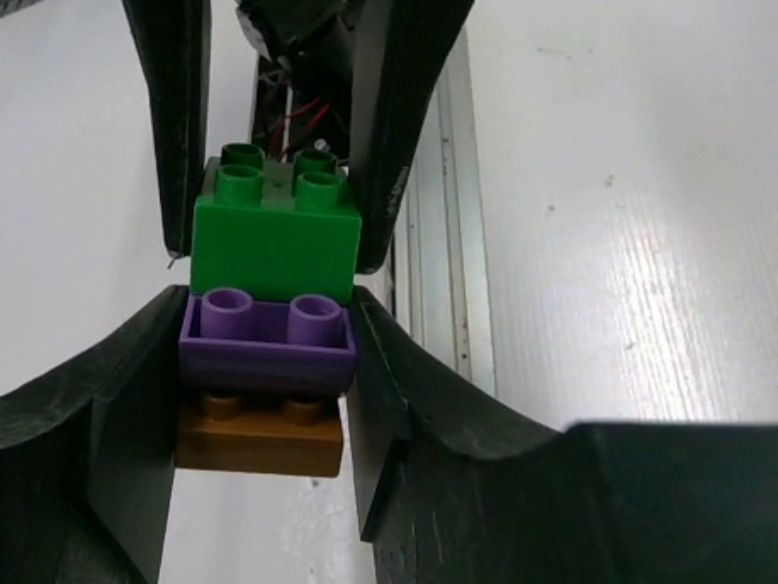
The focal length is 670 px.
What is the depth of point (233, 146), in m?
0.144
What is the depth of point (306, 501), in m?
0.404
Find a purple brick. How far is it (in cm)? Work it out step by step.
Pixel: (250, 355)
Edge pixels: (265, 393), (271, 303)
Size in pixels = sqrt((271 - 265)^2 + (393 - 303)^2) = 90 px
True size: about 1.7 cm
Distance = focal length * true size / size in pixels = 670 * 1.7 / 90 = 12.7 cm
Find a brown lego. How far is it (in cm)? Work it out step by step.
Pixel: (228, 432)
Edge pixels: (179, 429), (342, 439)
Size in pixels = sqrt((342 - 179)^2 + (439 - 429)^2) = 163 px
True size: about 3.0 cm
Distance = focal length * true size / size in pixels = 670 * 3.0 / 163 = 12.3 cm
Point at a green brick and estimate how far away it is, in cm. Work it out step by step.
Pixel: (272, 243)
Edge pixels: (196, 216), (358, 233)
Size in pixels = sqrt((358 - 196)^2 + (233 - 216)^2) = 163 px
True size: about 3.1 cm
Distance = focal length * true size / size in pixels = 670 * 3.1 / 163 = 12.7 cm
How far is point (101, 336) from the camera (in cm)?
55.3
